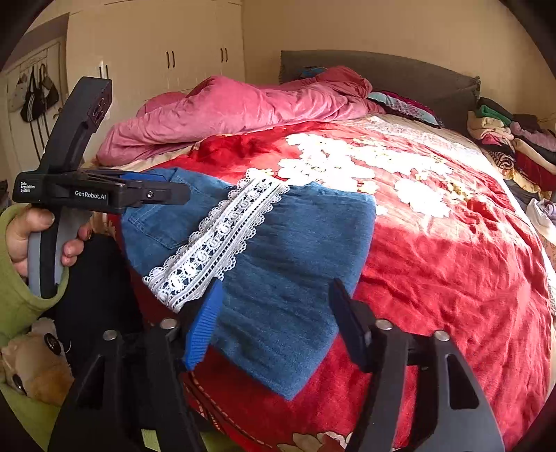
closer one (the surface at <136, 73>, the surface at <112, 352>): The surface at <112, 352>.
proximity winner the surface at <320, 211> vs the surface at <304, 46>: The surface at <320, 211>.
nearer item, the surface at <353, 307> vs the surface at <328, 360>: The surface at <353, 307>.
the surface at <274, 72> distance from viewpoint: 2.19 metres.
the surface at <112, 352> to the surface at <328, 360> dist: 0.14 metres.
